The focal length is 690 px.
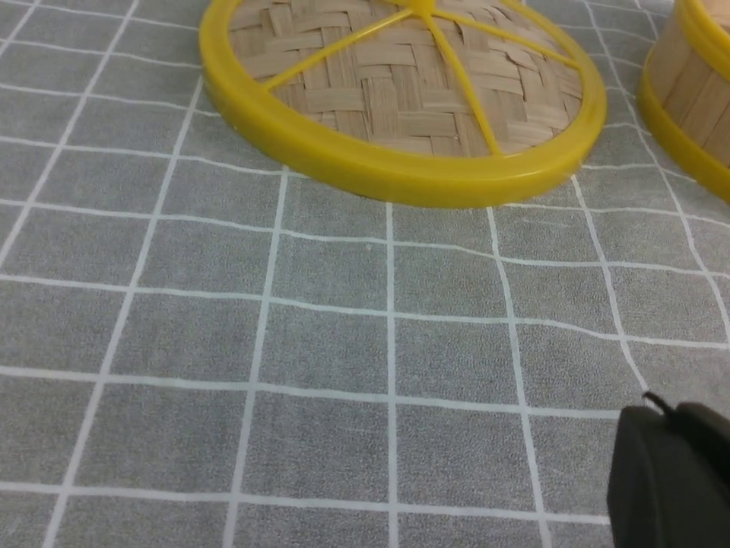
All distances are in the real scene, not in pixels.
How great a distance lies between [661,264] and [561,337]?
75 millimetres

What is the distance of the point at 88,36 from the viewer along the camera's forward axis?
1.180 feet

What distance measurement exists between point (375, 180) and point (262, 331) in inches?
3.60

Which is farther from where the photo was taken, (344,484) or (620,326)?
(620,326)

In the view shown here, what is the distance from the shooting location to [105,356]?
22.9 centimetres

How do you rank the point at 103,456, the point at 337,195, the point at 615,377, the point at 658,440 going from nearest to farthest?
the point at 658,440, the point at 103,456, the point at 615,377, the point at 337,195

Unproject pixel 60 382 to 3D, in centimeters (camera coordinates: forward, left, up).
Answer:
(22.0, 9.5, -3.4)

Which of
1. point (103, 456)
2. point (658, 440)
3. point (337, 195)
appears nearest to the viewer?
point (658, 440)

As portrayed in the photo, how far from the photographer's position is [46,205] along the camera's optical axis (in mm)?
274

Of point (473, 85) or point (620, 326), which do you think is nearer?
point (620, 326)

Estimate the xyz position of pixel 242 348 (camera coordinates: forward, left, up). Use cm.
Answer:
(23.9, 4.2, -2.6)

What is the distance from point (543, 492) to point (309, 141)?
6.82 inches

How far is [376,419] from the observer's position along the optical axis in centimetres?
22.8

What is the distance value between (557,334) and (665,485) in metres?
0.181

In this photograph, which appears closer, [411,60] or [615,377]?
[615,377]

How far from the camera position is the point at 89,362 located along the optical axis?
227 millimetres

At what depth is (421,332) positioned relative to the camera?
25.7cm

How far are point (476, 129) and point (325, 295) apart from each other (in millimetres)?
119

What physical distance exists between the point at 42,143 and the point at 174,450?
0.525ft

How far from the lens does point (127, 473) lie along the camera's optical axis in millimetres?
203

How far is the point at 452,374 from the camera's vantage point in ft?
0.806

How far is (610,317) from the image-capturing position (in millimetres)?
278

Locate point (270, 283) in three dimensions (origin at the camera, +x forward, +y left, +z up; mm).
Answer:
(262, 36, -4)
